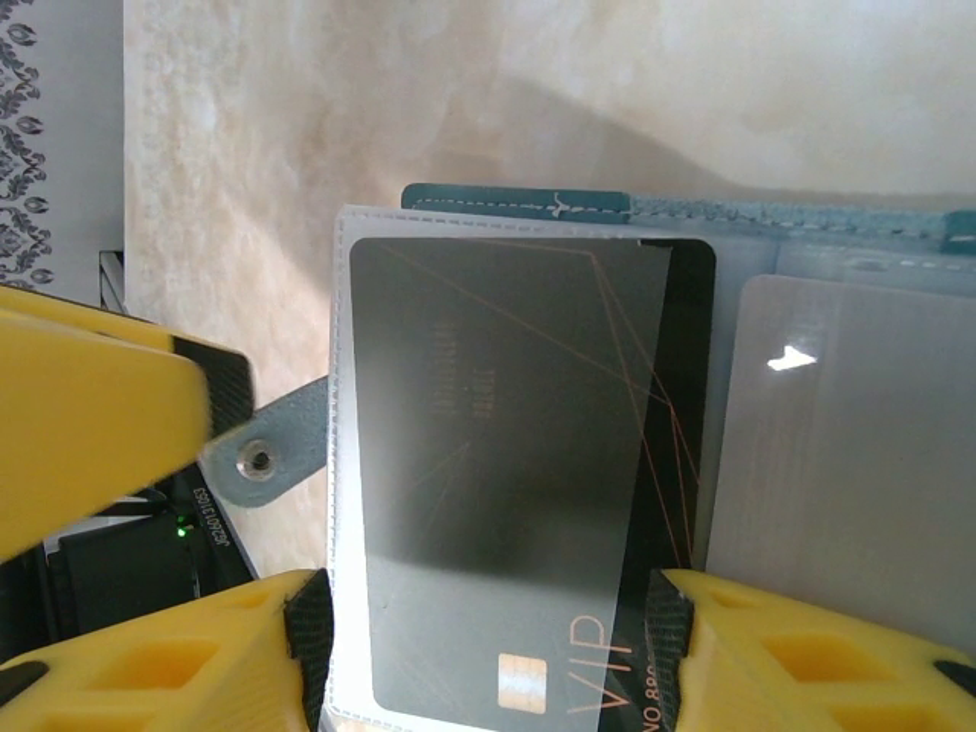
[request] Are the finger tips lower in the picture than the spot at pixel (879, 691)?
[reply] No.
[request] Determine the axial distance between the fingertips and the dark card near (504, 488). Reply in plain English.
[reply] The remaining forward travel before the fingers are even with the dark card near (504, 488) is 1.0 cm.
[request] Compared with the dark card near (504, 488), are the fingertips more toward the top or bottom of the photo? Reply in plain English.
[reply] The fingertips are closer to the bottom edge than the dark card near (504, 488).
